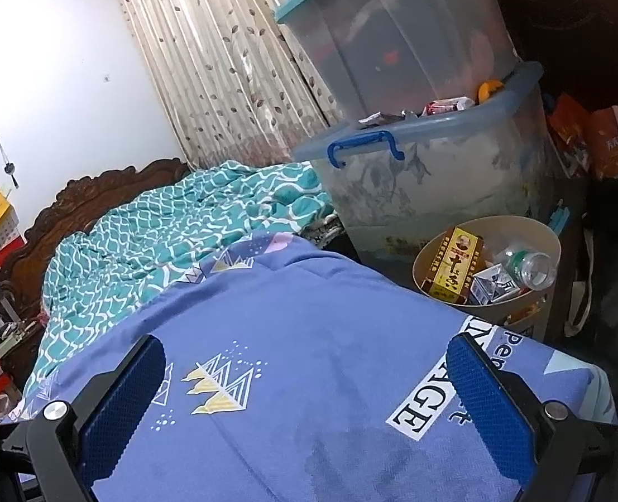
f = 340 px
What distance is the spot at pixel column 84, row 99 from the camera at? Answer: ~203 cm
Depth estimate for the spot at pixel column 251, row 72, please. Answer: ~161 cm
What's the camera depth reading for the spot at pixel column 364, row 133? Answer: ~55 cm
